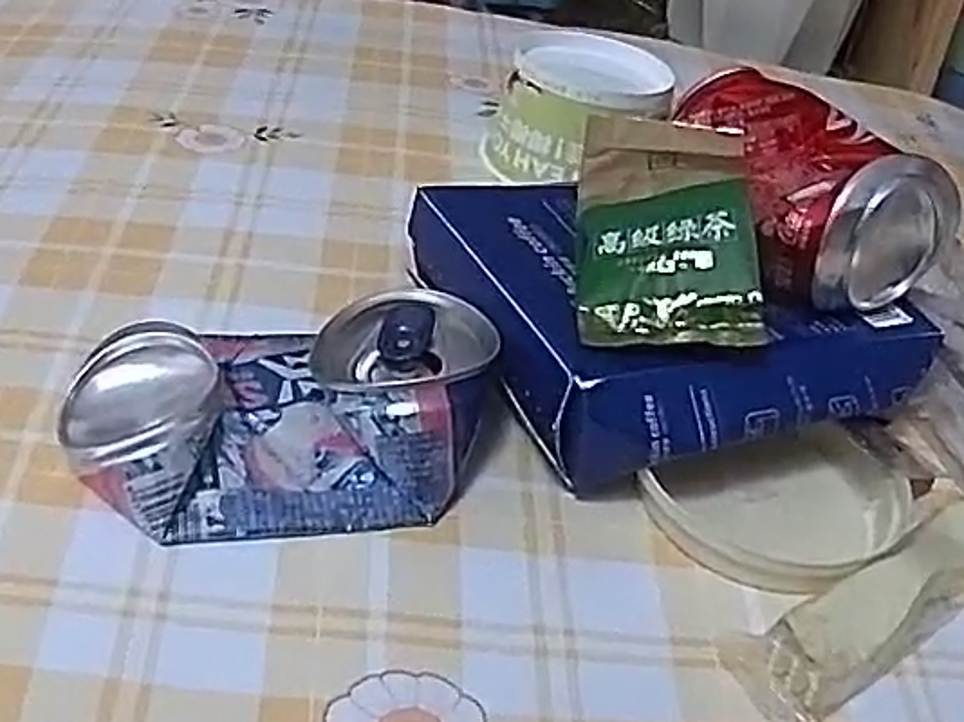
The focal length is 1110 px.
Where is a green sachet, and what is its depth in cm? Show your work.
Location: (659, 194)
Edges: (579, 228), (756, 231)
Size in pixels = √((756 - 579)² + (231 - 228)²) = 177 px
Actual size ≈ 5.5 cm
Distance from the camera = focal length × actual size / size in pixels = 1110 × 5.5 / 177 = 34.5 cm
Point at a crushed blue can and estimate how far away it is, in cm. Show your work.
Location: (338, 430)
Edges: (61, 444), (487, 401)
Size in pixels = √((487 - 61)² + (444 - 401)²) = 428 px
Actual size ≈ 12.0 cm
Distance from the camera = focal length × actual size / size in pixels = 1110 × 12.0 / 428 = 31.1 cm
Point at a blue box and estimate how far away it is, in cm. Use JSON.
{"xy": [609, 414], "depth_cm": 30.1}
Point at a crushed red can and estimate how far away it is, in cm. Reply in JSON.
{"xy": [860, 219], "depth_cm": 32.1}
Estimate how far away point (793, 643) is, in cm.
28.7
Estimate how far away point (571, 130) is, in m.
0.445
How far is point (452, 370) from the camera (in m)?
0.315
